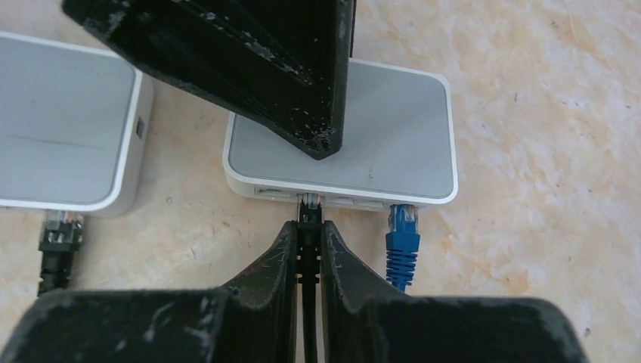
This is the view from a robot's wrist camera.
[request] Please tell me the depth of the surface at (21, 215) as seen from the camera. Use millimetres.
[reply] Estimated at 136 millimetres.
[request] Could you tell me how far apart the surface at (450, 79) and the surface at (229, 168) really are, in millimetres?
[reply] approx 160 millimetres
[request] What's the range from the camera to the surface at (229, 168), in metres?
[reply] Maybe 0.129 metres.
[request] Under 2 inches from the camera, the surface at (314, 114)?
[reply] No
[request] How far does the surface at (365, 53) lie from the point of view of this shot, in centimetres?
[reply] Its depth is about 20.0 centimetres.
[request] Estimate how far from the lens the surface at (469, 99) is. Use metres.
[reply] Its depth is about 0.214 metres.
